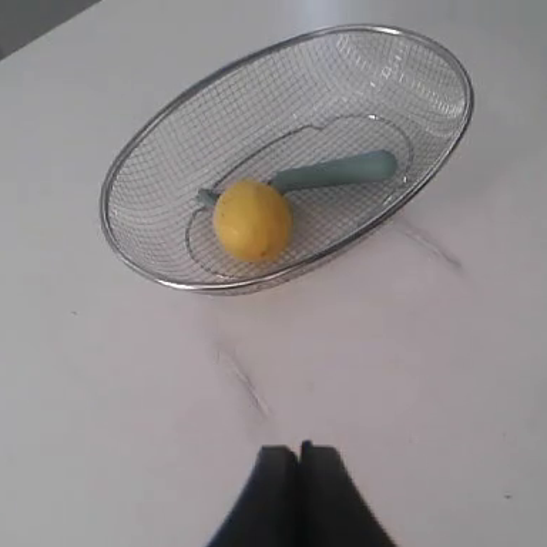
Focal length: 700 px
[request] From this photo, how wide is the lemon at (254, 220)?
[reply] 6 cm.
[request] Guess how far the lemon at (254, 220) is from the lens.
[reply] 50 cm.
